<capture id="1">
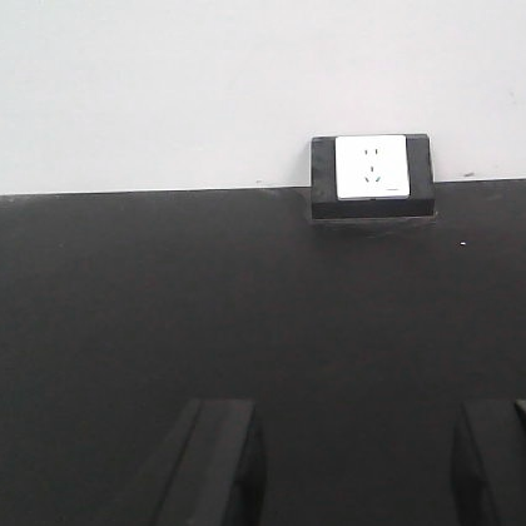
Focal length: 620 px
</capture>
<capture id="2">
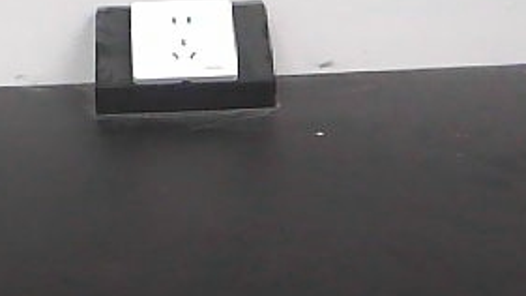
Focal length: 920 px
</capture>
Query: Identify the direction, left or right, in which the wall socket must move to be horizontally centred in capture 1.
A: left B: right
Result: A
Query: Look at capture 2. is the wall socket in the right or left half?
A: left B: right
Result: A
